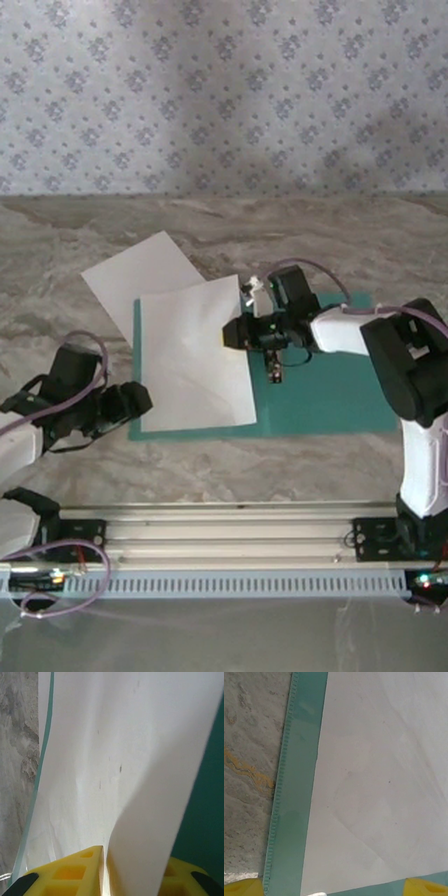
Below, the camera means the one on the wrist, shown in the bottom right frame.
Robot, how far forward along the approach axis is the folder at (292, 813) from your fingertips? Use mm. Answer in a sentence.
Measured along the approach axis, the fingertips are short of the folder at (292, 813) by 40 mm.
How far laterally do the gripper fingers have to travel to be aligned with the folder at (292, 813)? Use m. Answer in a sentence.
To be in line with the folder at (292, 813), the fingertips should slide 0.022 m to the left.
